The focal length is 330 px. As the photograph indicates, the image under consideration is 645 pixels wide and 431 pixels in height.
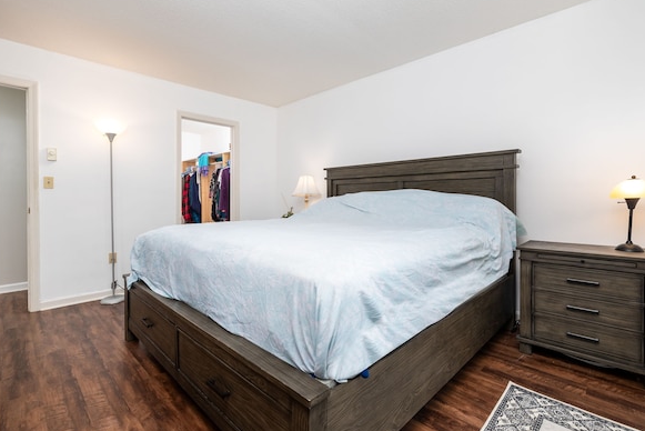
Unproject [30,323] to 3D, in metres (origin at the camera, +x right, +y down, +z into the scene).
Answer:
(-2.31, 0.86, 2.58)

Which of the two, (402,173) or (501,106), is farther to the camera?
(402,173)

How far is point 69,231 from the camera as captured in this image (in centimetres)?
312

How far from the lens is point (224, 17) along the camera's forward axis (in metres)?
2.41

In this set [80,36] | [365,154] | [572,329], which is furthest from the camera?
[365,154]

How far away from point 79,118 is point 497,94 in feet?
12.3

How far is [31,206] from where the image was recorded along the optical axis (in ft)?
9.61

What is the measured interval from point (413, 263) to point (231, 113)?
3629 millimetres

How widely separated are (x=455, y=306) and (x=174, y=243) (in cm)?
151

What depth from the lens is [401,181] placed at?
10.1 ft

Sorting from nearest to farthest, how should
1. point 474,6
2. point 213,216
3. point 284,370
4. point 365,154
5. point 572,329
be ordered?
1. point 284,370
2. point 572,329
3. point 474,6
4. point 365,154
5. point 213,216

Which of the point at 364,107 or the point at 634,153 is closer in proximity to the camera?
the point at 634,153

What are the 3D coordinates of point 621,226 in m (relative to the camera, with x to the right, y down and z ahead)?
(1.94, 0.07, 2.12)

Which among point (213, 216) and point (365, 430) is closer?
point (365, 430)

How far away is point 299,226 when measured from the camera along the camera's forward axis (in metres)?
2.32

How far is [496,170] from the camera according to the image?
2.54 meters

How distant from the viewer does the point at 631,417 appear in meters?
1.44

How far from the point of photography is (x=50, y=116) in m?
2.99

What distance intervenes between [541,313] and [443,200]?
0.95 meters

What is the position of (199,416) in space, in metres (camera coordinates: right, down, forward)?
(-0.56, 0.91, 1.46)

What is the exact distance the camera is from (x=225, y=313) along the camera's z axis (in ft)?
4.41

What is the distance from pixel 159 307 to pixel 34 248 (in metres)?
2.06

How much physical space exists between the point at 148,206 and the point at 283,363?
316 centimetres
